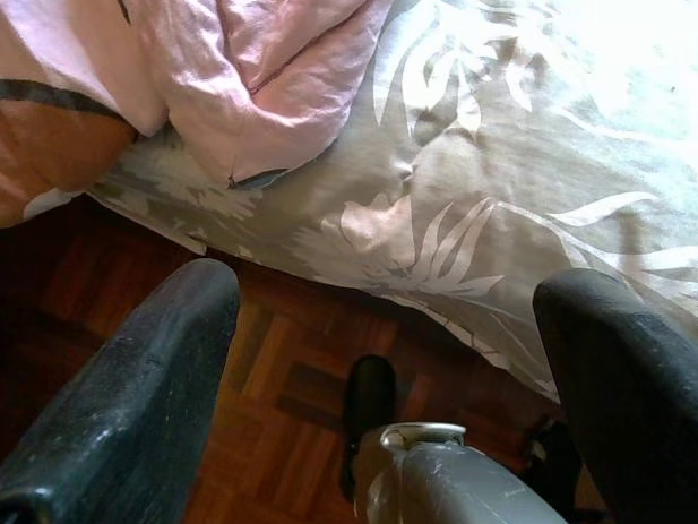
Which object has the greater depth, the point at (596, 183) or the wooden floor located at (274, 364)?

the wooden floor located at (274, 364)

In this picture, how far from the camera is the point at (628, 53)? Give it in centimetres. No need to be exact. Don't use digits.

twenty-three centimetres

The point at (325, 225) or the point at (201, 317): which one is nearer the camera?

the point at (201, 317)

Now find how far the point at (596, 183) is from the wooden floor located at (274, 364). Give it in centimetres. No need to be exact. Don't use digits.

fifty-three centimetres

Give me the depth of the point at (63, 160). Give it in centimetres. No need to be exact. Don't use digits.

twenty-three centimetres

